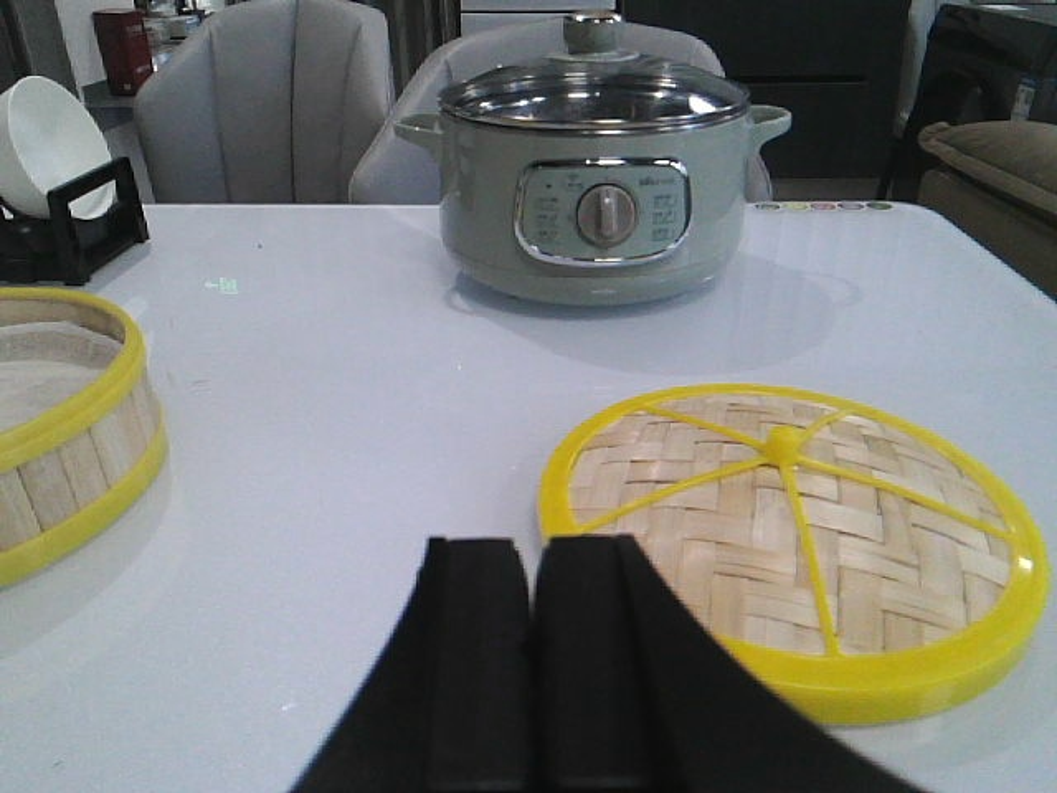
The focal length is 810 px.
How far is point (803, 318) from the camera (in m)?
0.601
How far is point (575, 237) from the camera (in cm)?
55.2
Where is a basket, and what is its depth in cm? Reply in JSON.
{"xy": [83, 430], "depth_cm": 37.8}
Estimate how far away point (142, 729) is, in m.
0.296
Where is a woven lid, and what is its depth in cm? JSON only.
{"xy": [853, 554], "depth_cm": 32.4}
